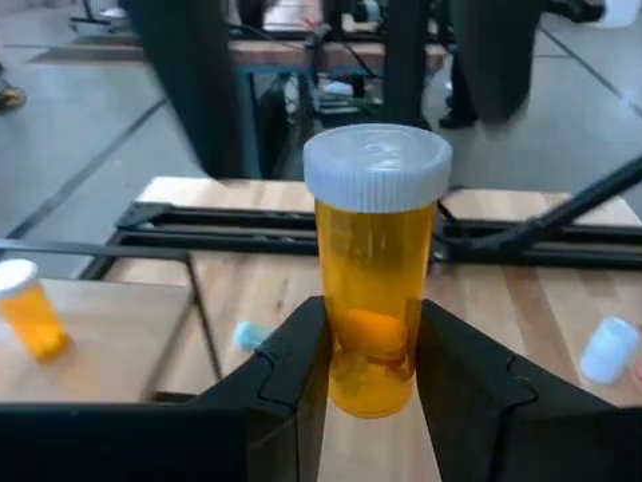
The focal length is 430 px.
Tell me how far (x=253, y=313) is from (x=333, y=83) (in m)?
2.446

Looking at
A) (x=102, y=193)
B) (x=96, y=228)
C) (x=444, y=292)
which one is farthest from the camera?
(x=102, y=193)

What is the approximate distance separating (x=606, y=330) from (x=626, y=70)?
4446mm

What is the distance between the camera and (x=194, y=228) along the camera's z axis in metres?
0.614

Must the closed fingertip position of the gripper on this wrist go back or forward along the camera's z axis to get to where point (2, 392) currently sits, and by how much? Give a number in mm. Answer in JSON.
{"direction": "forward", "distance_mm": 144}

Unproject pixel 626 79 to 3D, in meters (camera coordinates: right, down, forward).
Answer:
(2.582, -1.363, 3.532)

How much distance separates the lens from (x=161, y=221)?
62.3 cm

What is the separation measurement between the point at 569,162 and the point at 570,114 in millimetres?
796

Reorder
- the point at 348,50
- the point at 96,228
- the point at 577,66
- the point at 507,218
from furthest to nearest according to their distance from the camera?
the point at 577,66 → the point at 96,228 → the point at 348,50 → the point at 507,218

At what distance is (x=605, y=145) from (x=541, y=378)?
3.215 m

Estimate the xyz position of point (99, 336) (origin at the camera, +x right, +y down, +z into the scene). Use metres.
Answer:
(-0.143, 0.062, 0.284)

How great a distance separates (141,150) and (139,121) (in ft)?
1.627

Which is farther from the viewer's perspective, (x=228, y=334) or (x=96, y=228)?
(x=96, y=228)

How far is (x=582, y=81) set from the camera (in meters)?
3.621

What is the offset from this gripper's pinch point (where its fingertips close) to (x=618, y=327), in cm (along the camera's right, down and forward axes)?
(25.5, 5.8, 26.8)

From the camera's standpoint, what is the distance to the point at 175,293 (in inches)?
12.44

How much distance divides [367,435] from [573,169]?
8.467 ft

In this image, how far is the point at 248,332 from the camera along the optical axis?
1.475 feet

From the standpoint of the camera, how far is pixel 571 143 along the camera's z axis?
2698mm

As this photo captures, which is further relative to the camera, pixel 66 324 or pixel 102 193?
pixel 102 193

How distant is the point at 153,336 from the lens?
284mm

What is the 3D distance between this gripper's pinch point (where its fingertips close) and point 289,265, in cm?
45.3

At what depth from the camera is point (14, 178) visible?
2.532m

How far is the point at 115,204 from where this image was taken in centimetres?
229.6

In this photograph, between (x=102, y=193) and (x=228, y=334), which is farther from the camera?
(x=102, y=193)

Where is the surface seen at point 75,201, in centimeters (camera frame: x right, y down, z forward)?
(-129.0, -20.7, 231.9)

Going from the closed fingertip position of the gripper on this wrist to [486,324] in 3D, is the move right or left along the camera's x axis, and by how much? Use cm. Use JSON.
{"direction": "right", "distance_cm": 16.6}
